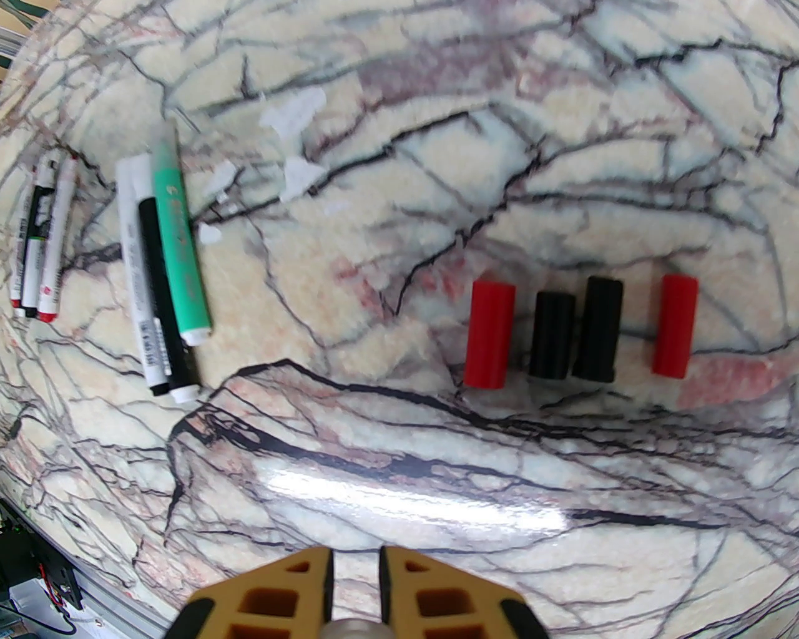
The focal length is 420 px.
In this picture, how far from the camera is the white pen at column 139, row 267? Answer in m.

around 0.202 meters

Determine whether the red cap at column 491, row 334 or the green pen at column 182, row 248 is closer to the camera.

the red cap

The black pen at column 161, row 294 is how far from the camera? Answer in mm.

around 196 millimeters

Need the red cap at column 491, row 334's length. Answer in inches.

around 1.5 inches

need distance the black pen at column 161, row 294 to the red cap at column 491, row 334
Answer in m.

around 0.157 meters

